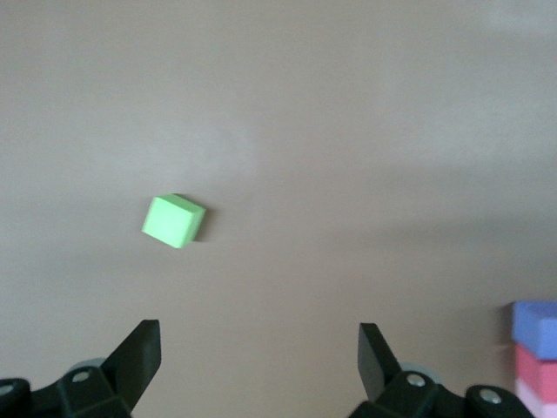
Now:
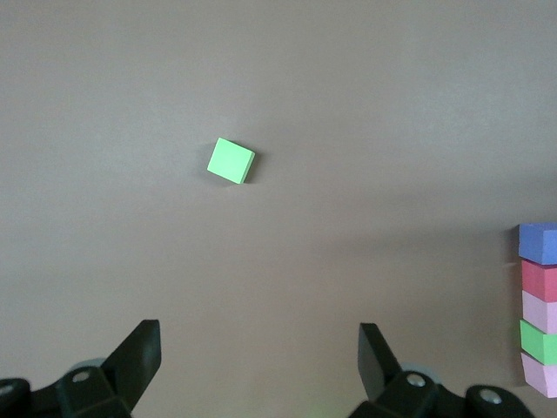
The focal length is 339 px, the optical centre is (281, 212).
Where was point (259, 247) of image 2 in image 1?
[209, 312]
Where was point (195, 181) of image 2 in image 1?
[138, 237]
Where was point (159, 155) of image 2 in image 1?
[100, 207]
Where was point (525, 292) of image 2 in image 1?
[520, 379]
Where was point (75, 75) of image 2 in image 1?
[10, 118]
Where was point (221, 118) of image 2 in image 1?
[166, 169]
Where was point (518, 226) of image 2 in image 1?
[512, 304]
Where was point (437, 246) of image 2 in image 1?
[413, 321]
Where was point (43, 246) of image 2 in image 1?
out of view
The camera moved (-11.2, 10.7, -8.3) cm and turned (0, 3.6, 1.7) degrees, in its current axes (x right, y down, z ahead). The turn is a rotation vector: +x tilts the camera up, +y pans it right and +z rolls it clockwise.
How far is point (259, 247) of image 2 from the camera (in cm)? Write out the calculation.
Same point in image 1: (209, 312)
Lens distortion: small
With the camera's turn undone = (209, 312) rotated by (0, -3.6, -1.7) degrees = (189, 316)
Parallax in x = 189 − 259 = -70 px
Pixels from centre = 189 − 281 = -92 px
Depth = (focal length × move right − pixels from centre × move ahead) ÷ parallax = (339 × (-11.2) − (-92) × (-8.3)) ÷ (-70) = (-3796.8 − 763.6) ÷ (-70) = -4560.4 ÷ (-70) = 65.1 cm
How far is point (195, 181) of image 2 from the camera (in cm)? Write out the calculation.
Same point in image 1: (138, 237)
Lens distortion: small
With the camera's turn undone = (138, 237) rotated by (0, -3.6, -1.7) degrees = (113, 242)
Parallax in x = 113 − 195 = -82 px
Pixels from centre = 113 − 281 = -168 px
Depth = (focal length × move right − pixels from centre × move ahead) ÷ parallax = (339 × (-11.2) − (-168) × (-8.3)) ÷ (-82) = (-3796.8 − 1394.4) ÷ (-82) = -5191.2 ÷ (-82) = 63.3 cm
